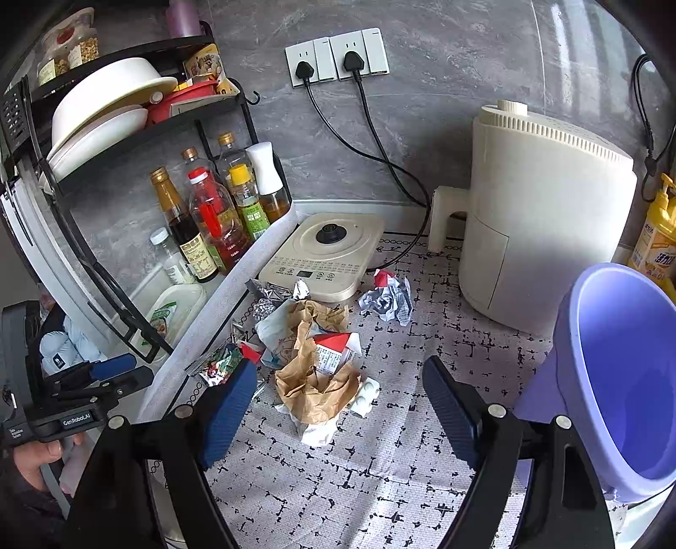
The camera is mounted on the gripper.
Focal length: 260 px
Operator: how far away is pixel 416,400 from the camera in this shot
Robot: 25.7 centimetres
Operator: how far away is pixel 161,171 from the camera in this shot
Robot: 33.7 centimetres
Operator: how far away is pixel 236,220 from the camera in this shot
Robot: 44.2 centimetres
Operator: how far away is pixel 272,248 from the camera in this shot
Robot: 50.6 centimetres
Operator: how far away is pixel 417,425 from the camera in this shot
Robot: 23.7 centimetres
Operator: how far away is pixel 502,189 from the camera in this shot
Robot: 19.7 centimetres
